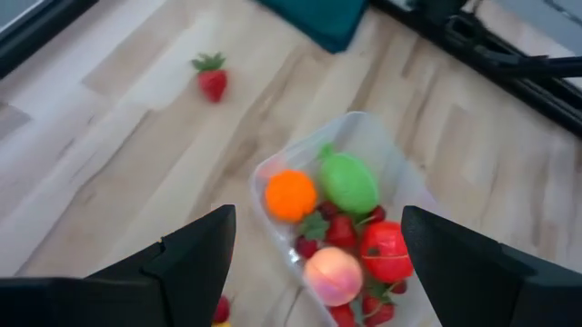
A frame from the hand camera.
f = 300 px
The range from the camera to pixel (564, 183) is 17.0 inches.
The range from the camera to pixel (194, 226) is 3.3 inches.
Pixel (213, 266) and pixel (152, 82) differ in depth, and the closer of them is pixel (213, 266).
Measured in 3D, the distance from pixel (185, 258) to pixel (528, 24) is 27.8 inches.
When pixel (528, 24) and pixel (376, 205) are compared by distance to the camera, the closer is pixel (376, 205).
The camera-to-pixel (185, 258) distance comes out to 2.6 inches.
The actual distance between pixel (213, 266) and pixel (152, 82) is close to 11.9 inches.
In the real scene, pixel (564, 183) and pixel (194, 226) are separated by 21.8 inches, point to point.
